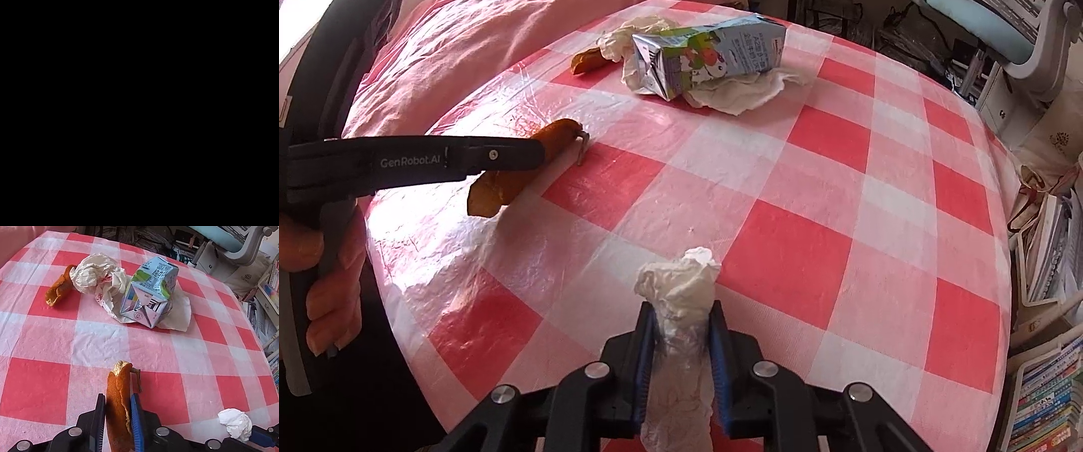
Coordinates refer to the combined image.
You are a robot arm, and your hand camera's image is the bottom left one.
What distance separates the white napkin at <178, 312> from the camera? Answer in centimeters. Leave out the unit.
23.1

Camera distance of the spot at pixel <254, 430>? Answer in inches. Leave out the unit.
5.3

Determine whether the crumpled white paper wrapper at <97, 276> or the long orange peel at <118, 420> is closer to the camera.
long orange peel

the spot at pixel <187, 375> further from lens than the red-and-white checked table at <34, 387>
yes

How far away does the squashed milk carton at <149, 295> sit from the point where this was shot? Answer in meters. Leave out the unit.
0.165

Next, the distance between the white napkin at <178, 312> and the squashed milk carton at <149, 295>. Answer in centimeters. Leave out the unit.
8.0

